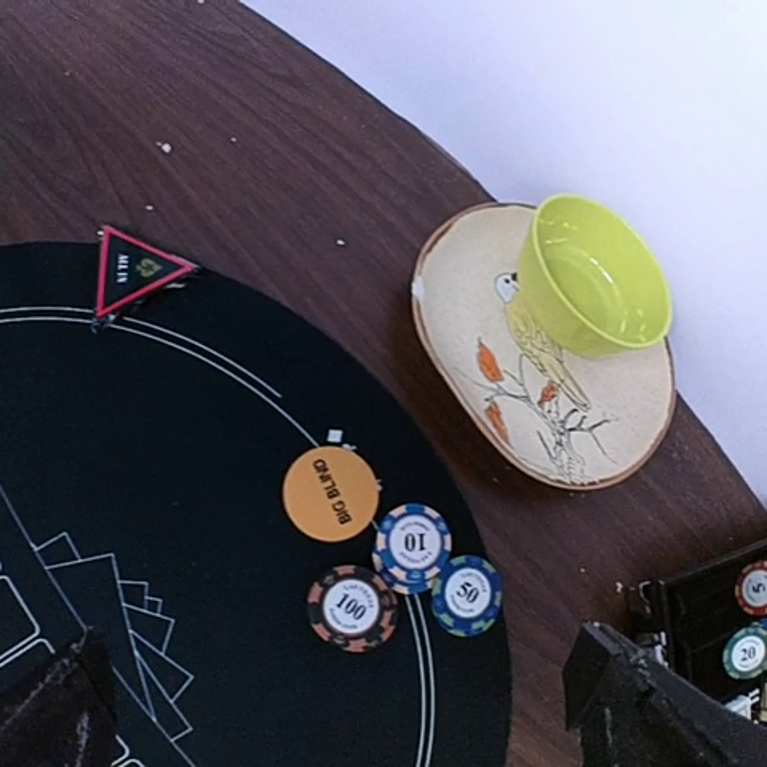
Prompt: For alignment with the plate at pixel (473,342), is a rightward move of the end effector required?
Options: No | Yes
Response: Yes

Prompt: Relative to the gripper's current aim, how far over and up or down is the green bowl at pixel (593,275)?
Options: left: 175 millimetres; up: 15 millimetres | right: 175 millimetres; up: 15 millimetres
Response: right: 175 millimetres; up: 15 millimetres

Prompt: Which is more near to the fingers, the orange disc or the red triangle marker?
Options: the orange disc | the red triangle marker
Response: the orange disc

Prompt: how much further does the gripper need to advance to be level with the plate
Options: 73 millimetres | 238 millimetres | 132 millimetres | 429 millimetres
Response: 238 millimetres

